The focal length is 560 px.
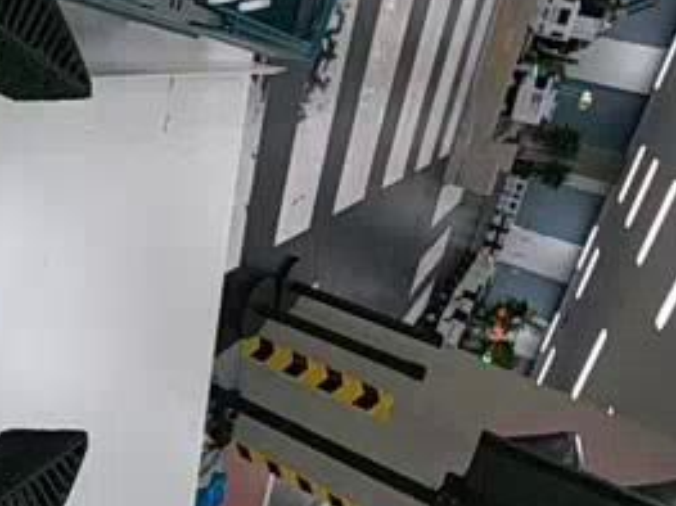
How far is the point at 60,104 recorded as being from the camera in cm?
39.2

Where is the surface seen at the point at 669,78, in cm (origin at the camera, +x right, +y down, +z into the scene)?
(665.6, -352.5, 1169.8)

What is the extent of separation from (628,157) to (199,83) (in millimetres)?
14684

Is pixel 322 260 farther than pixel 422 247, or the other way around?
pixel 422 247

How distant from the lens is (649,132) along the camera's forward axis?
1168.3 cm

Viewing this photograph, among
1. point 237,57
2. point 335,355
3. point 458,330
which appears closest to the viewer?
point 237,57

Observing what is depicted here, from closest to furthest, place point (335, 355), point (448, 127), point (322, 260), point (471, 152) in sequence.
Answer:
point (335, 355) < point (322, 260) < point (448, 127) < point (471, 152)

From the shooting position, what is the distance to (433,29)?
4.03m

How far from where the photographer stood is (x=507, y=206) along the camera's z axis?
49.562 ft

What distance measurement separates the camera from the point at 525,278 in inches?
605.85

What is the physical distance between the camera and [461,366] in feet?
10.10

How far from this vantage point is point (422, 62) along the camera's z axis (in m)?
4.09

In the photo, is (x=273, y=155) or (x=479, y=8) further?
(x=479, y=8)

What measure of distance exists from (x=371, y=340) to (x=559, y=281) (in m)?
13.04

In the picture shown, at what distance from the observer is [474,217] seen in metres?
11.50

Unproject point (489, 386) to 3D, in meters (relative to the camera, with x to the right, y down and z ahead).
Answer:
(0.788, 0.703, 2.961)

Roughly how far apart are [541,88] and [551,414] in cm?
691.9

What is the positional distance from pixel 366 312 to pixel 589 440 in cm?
123.1

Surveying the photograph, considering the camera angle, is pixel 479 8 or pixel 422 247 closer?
pixel 479 8

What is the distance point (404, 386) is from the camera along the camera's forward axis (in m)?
2.80

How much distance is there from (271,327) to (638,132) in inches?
517.72

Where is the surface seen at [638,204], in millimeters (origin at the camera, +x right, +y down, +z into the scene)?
(5137, -834, 9901)

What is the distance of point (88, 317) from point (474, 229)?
493.13 inches
